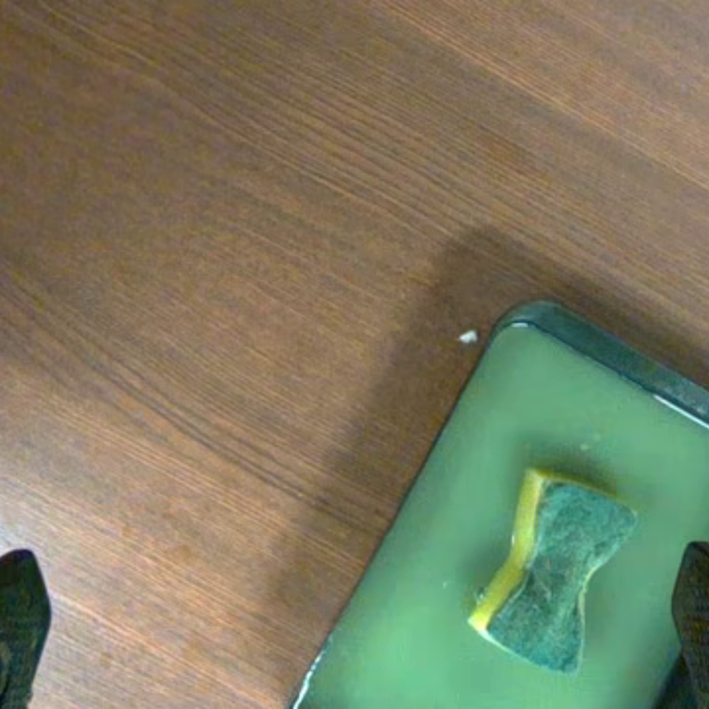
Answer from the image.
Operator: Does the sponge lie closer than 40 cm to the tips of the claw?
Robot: Yes
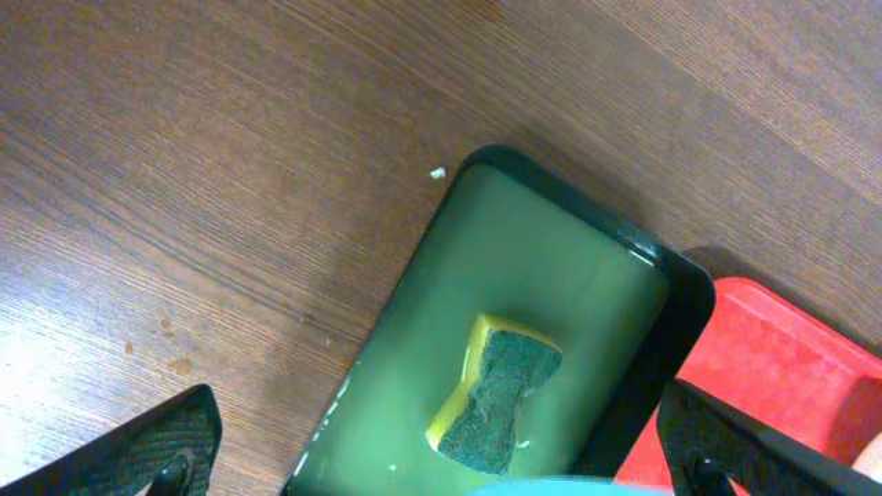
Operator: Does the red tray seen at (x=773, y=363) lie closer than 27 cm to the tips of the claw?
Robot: No
